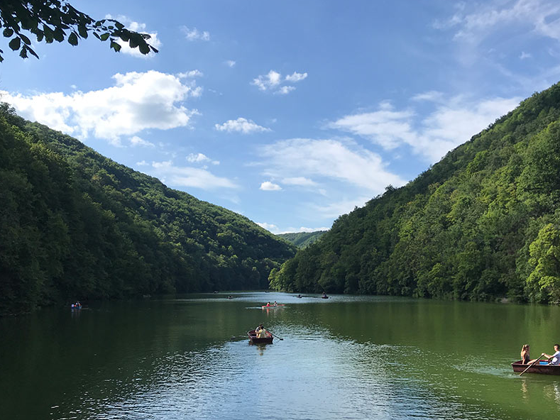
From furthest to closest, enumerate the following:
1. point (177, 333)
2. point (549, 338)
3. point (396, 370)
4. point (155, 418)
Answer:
point (177, 333) → point (549, 338) → point (396, 370) → point (155, 418)

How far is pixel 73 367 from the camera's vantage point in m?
27.5

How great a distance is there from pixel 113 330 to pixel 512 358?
32.0m

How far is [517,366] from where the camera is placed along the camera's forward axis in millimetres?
24206

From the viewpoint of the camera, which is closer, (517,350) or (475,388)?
(475,388)

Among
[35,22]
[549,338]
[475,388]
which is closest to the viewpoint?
[35,22]

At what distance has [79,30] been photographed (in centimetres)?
713

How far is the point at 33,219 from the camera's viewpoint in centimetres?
6324

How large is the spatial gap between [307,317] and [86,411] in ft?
143

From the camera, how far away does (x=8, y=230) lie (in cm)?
4700

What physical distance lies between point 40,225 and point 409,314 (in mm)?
49050

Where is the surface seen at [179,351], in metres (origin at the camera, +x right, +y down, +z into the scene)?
(-6.52, 9.20, 33.34)

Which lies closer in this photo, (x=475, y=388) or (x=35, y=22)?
(x=35, y=22)

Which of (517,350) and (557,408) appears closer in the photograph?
(557,408)

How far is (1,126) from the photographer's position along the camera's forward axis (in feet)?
195

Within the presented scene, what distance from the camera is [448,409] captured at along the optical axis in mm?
18837

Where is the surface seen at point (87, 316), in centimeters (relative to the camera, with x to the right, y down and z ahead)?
(-2171, 1200, 5853)

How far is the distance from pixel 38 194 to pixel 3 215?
21.6m

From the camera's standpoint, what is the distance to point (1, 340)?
35.8 metres

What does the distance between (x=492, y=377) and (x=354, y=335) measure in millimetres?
18320

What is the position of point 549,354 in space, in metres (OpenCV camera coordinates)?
(16.02, 8.58, 29.26)

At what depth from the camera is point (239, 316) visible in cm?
6175

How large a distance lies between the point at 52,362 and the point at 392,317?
38.5m
